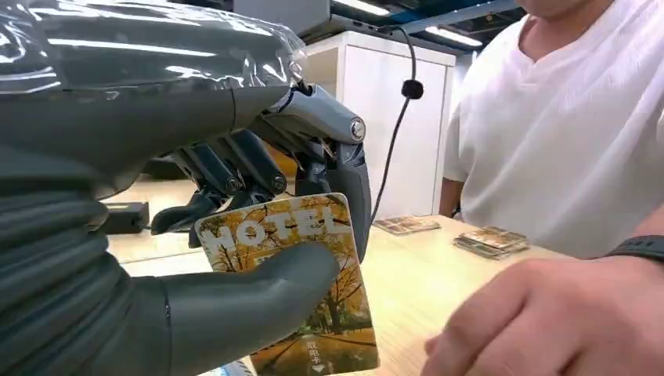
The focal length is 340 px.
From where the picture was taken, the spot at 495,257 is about 15 in away.
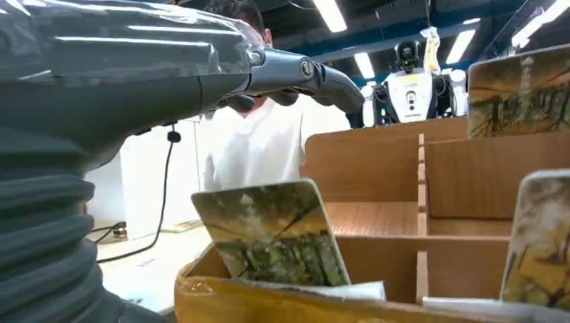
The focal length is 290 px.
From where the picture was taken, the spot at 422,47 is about 78 in away.
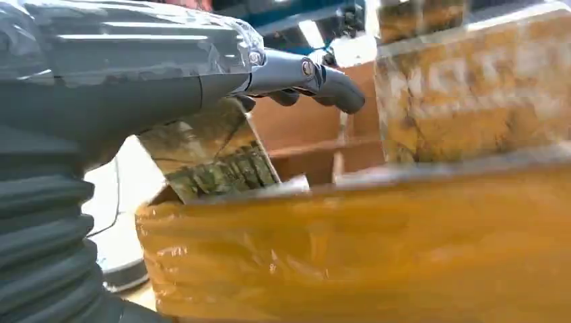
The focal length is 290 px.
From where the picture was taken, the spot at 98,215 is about 20 in away.
